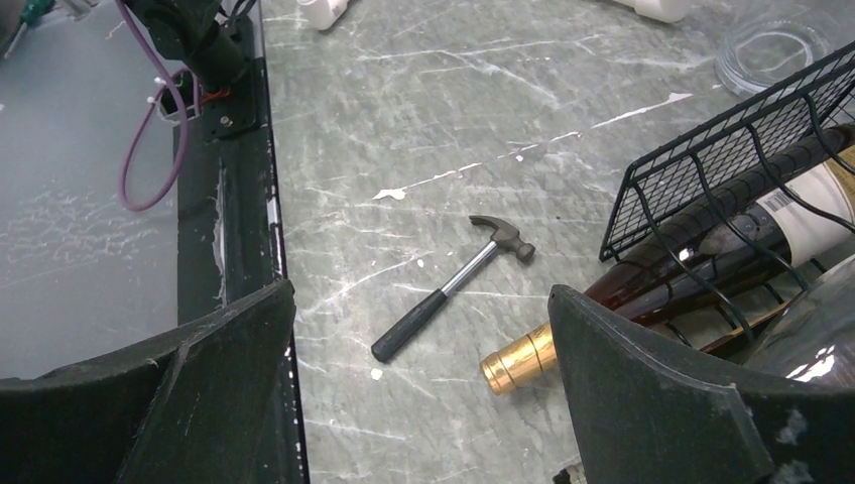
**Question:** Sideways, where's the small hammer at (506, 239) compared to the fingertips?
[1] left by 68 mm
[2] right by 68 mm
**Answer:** 2

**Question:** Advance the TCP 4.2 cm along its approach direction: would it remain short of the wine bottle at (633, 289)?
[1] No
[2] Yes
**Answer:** 2

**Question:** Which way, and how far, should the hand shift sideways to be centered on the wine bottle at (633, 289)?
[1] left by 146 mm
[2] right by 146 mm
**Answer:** 2

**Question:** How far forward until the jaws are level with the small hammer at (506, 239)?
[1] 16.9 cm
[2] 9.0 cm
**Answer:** 1

